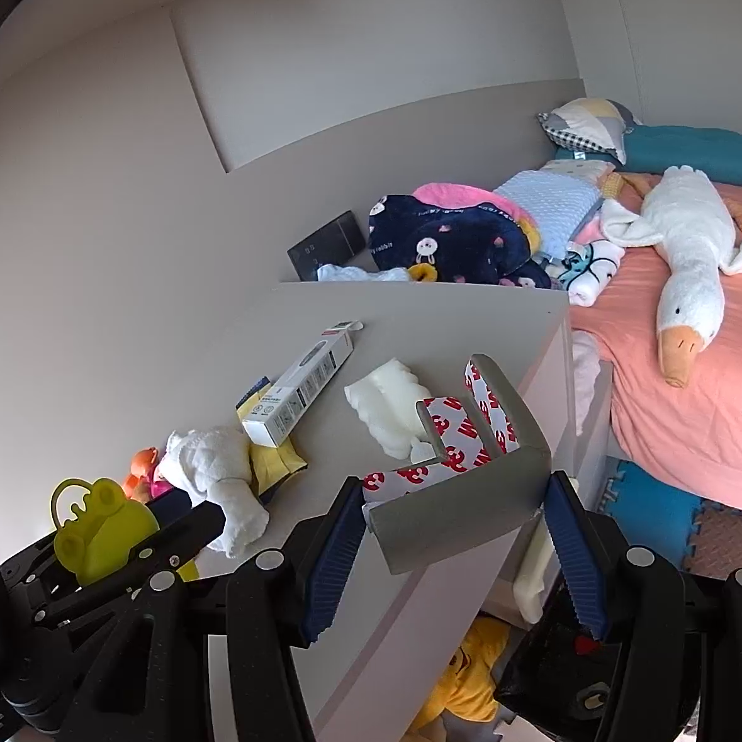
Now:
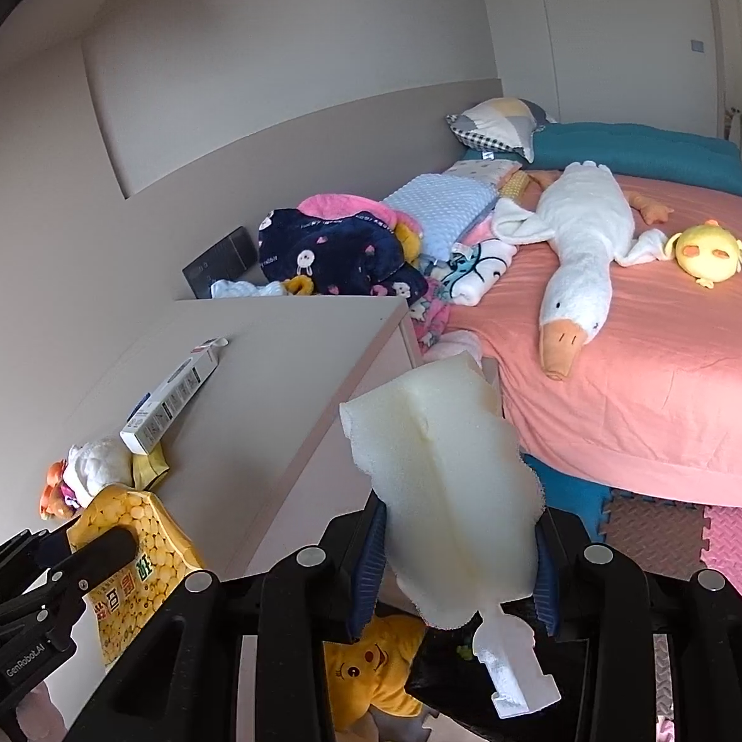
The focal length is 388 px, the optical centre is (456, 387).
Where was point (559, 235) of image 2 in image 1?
[668, 240]
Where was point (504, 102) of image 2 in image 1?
[592, 103]
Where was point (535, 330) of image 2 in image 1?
[653, 335]
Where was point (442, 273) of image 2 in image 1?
[556, 271]
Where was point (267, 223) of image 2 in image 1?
[380, 209]
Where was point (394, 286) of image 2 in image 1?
[520, 281]
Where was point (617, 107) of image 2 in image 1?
[698, 111]
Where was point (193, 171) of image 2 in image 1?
[299, 150]
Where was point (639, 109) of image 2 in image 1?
[719, 114]
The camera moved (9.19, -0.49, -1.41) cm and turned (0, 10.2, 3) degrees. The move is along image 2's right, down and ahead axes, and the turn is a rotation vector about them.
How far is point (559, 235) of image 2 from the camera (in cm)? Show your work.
In image 1: (668, 240)
Lens distortion: too large to triangulate
Depth by eye ≈ 86.9 cm
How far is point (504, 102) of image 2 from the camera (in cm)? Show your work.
In image 1: (592, 103)
Lens distortion: too large to triangulate
Depth by eye ≈ 152.8 cm
